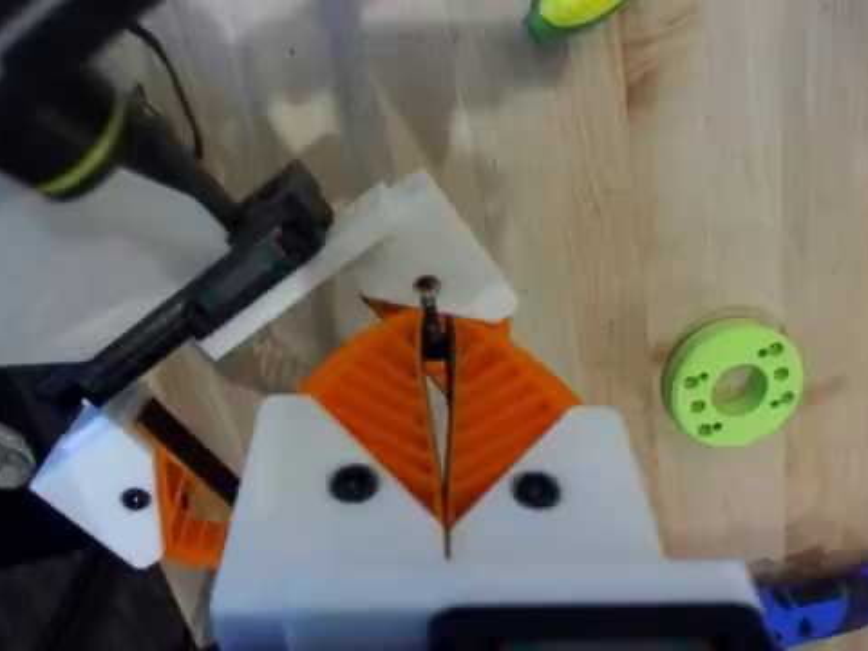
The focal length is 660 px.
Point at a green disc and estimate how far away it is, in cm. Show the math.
Pixel: (735, 373)
Endpoints: (662, 382), (801, 382)
Size in the image = 801 - 662 = 139 px
Actual size ≈ 9.1 cm
Distance from the camera = focal length × actual size / size in the image = 660 × 9.1 / 139 = 43.2 cm
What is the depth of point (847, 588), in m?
0.492
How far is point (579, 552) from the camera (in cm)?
11.7
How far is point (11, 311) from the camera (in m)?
0.144
